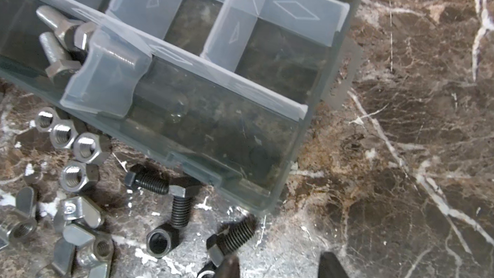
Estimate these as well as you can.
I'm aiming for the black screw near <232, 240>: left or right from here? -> left
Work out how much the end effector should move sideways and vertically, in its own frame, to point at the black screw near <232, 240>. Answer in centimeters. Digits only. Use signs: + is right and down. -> -3.4, 5.9
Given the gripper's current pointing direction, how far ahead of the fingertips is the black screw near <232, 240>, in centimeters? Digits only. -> 6.2
